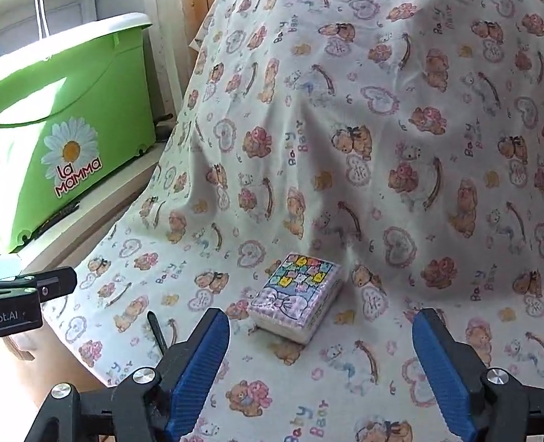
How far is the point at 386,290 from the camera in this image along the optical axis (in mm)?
246

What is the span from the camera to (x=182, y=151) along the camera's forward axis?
43.2 cm

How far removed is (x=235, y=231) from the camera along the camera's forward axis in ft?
1.14

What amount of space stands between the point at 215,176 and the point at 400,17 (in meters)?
0.26

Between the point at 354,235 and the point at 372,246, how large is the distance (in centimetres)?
2.0

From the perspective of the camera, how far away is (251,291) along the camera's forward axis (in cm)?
28.9

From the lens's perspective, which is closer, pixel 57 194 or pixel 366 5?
pixel 366 5

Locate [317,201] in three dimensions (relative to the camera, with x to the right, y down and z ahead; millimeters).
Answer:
(40, -17, 273)

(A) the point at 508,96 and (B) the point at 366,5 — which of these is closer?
(A) the point at 508,96

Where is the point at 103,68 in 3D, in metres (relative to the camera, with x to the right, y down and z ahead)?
(-0.295, -0.254, 0.432)

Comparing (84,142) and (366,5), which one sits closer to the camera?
(366,5)

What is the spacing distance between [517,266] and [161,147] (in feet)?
2.04

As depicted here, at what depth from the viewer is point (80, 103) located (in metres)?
0.42

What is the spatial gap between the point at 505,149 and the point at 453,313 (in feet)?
0.53

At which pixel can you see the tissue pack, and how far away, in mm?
[296,297], 235 mm

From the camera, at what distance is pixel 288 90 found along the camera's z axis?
261mm

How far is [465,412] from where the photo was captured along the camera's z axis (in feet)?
0.18

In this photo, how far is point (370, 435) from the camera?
162 millimetres
